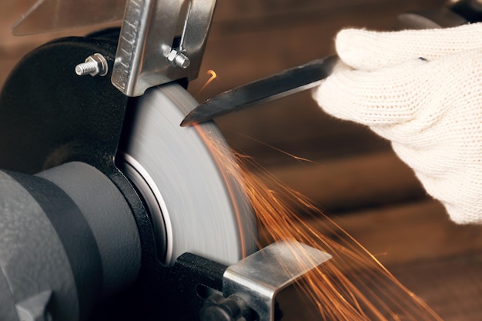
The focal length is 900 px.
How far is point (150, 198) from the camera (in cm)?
53.6
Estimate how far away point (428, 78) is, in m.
0.519
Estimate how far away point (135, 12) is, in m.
0.493
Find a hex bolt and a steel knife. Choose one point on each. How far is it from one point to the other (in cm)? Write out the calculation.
Hex bolt: at (93, 66), depth ≈ 52.3 cm
Steel knife: at (262, 90), depth ≈ 52.9 cm
Gap in the image plane ≈ 9.9 cm
Depth gap = 52.9 − 52.3 = 0.6 cm
Straight-line distance = √(gap in the image plane² + depth gap²) = √(9.9² + 0.6²) = 9.9 cm
